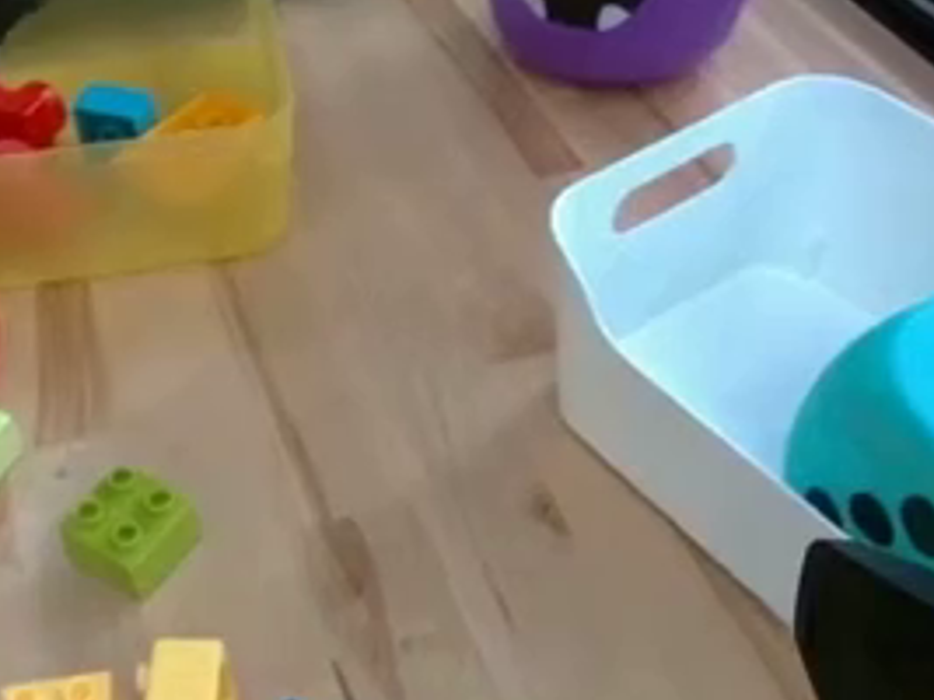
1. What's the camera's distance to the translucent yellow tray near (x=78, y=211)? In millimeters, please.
The translucent yellow tray near (x=78, y=211) sits about 440 millimeters away.
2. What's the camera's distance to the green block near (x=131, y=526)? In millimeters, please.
The green block near (x=131, y=526) sits about 359 millimeters away.
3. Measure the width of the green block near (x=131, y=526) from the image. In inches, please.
1.4 inches
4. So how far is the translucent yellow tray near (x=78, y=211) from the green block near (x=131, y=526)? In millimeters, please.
Best guess: 143 millimeters.
